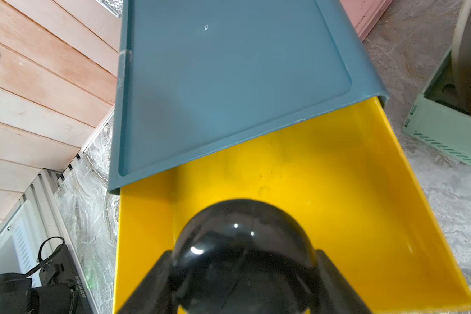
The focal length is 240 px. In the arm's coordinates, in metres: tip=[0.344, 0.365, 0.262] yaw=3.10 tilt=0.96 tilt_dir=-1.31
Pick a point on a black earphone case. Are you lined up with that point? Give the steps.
Black earphone case: pixel (244, 266)
Where the gripper would land if lowered straight down: (246, 262)
Error right in the image ≈ 0.010 m
Error up in the image ≈ 0.000 m
Image right, in the arm's axes = (cos(yaw), sin(yaw)) = (cos(3.10), sin(3.10)) = (-0.999, 0.042)
Image up, in the arm's axes = (-sin(yaw), cos(yaw)) = (-0.042, -0.999)
Move = error right × image right + error up × image up = 0.010 × (-0.999, 0.042) + 0.000 × (-0.042, -0.999) = (-0.010, 0.000) m
New position = tip + move = (0.344, 0.365) + (-0.010, 0.000) = (0.334, 0.365) m
Length of the move = √((-0.010)² + 0.000²) = 0.010 m
Lined up (within 0.02 m)? 0.010 < 0.02, so yes
